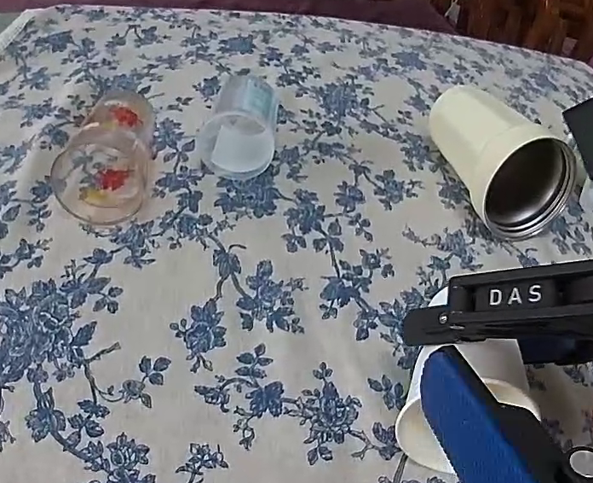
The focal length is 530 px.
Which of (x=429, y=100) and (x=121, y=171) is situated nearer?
(x=121, y=171)

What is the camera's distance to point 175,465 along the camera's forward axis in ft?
0.76

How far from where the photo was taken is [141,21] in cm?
67.0

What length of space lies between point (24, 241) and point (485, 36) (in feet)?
3.71

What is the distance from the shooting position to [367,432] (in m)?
0.26

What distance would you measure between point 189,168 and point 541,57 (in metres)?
0.71

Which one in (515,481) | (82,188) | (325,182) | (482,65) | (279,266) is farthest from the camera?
(482,65)

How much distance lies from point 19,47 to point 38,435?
0.53 metres

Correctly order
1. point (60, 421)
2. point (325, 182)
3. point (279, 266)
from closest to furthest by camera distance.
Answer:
point (60, 421), point (279, 266), point (325, 182)

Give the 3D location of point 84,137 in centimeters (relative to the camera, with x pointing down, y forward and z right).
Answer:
(-6.9, 32.7, -14.1)

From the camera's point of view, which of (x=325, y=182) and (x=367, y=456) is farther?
(x=325, y=182)

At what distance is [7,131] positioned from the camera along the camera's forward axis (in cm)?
41.9

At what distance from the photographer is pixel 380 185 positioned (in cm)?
43.5

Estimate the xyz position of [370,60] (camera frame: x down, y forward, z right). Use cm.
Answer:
(-23.4, 65.5, 10.2)

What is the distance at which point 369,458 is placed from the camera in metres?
0.25

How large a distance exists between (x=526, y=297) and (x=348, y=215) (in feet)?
0.72

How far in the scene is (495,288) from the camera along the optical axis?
0.650ft

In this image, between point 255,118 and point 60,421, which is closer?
point 60,421

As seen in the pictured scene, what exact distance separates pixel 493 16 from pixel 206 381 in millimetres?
1116

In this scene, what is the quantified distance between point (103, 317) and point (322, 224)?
6.76 inches

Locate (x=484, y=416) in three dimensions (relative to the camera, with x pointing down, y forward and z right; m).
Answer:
(0.034, 0.094, 0.038)

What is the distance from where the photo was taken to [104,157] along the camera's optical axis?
40.1 centimetres

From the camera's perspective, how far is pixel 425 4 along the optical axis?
51.35 inches
